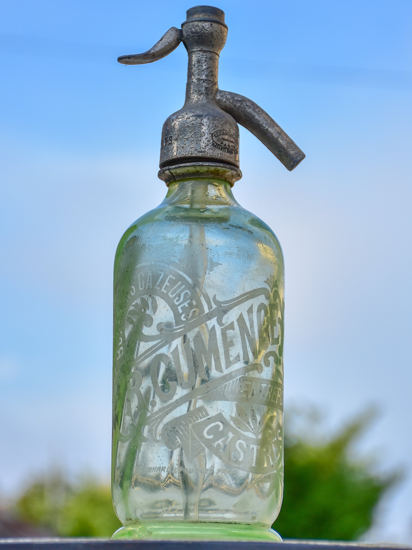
Could you estimate how far the siphon lever handle seen at (156,49) is from the camera? In cm, please. A rough figure will do. 68 cm.
Could you estimate how far the tarnished metal cap seen at (210,106) is from the camera? In cm, please. A rough figure will do. 67 cm.
Could you estimate how far the bottle neck seen at (200,193) is from the camera? In cm, please. A rough figure will do. 67 cm.
